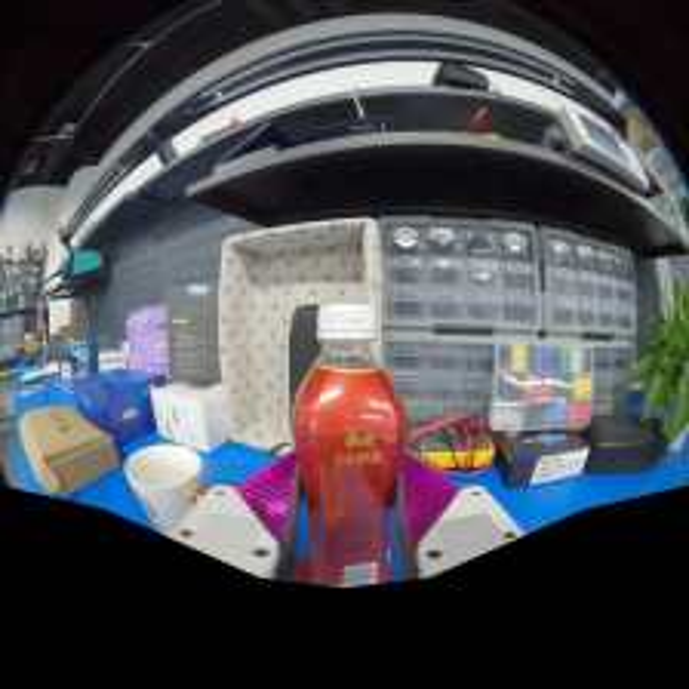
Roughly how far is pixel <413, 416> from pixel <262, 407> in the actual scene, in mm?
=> The distance is about 278 millimetres.
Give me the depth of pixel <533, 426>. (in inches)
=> That's 12.2 inches.
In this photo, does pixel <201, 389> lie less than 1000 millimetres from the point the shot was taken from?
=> yep
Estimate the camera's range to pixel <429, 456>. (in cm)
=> Pixel <429, 456> sits about 32.9 centimetres away.
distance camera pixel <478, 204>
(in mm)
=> 445 millimetres or so.
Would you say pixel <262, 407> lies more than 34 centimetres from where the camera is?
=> yep
